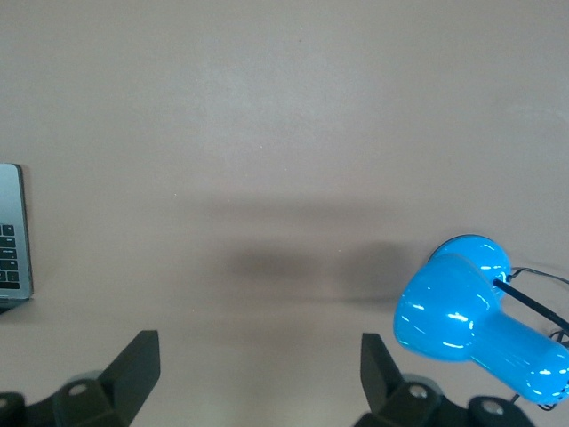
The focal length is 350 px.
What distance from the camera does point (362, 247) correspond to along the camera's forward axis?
54.9 cm

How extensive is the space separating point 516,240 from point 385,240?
21.9 cm

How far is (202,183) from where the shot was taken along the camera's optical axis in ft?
1.705

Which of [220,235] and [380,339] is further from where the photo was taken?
[220,235]

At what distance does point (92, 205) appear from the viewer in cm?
52.0

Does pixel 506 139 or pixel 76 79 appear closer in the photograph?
pixel 76 79

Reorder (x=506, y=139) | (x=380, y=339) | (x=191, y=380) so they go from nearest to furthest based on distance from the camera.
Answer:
1. (x=380, y=339)
2. (x=506, y=139)
3. (x=191, y=380)

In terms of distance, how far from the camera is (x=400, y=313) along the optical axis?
34.6 cm

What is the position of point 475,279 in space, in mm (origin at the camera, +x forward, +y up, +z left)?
(340, -65, -187)

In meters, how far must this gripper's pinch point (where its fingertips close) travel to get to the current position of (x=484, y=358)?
0.237

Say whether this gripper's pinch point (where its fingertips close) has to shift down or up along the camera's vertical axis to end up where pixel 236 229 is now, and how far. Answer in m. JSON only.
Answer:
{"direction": "up", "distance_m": 0.038}

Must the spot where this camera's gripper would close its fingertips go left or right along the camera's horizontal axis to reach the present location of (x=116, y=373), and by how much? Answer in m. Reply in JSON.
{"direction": "left", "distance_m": 0.047}

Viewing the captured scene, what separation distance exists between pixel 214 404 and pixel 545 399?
498 millimetres

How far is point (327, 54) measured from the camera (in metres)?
0.491

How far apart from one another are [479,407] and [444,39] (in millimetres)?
531

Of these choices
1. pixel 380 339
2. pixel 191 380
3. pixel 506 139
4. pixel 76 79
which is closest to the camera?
pixel 380 339

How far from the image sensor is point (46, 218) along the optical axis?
520 mm

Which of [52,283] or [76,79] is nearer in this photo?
[76,79]

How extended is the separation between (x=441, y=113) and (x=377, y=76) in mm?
112

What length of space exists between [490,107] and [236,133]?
0.383 metres

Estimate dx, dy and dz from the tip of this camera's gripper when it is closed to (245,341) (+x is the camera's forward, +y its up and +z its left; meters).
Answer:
(0.409, -0.151, 0.057)

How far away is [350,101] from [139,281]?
429 millimetres

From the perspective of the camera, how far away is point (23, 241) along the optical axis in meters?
0.519

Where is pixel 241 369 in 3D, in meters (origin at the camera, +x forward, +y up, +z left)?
(0.583, -0.263, 0.077)

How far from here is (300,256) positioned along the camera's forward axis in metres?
0.548

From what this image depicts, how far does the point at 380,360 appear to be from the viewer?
123 millimetres

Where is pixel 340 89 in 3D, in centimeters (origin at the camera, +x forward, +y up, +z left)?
(50.0, 18.3, -7.9)
